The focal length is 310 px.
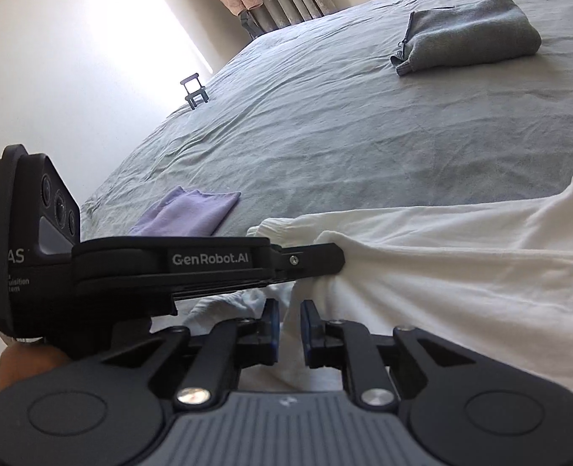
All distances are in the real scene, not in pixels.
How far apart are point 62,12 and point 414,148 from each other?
206.2 centimetres

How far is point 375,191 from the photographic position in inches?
9.82

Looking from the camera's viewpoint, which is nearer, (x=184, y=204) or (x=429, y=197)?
(x=429, y=197)

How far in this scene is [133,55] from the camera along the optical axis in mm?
1573

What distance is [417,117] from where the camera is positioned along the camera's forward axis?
0.964ft

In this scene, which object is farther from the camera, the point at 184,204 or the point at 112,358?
the point at 184,204

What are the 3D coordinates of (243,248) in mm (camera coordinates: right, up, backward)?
(-18, -7, -133)

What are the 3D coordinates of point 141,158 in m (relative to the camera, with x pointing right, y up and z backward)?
(-0.412, 0.210, -0.809)

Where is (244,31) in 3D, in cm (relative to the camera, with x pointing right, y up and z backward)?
(-35.9, 172.3, -227.5)

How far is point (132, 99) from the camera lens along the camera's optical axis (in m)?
1.604

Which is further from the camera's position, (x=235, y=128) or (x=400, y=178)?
(x=235, y=128)

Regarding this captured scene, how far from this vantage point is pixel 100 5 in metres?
1.312

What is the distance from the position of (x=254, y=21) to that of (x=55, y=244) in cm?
269.8

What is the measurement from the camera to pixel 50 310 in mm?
105

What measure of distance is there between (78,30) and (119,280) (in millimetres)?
2030

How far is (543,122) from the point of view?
19.5 centimetres

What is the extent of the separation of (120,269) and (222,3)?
279.9 centimetres

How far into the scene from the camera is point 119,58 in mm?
1503

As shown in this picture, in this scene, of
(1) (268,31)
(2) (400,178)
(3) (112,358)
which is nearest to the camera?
(3) (112,358)

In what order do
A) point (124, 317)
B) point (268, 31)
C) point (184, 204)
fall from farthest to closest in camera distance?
point (268, 31) → point (184, 204) → point (124, 317)

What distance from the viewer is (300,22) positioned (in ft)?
6.989

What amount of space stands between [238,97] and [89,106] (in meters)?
1.222

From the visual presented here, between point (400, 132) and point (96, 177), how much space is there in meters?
1.642
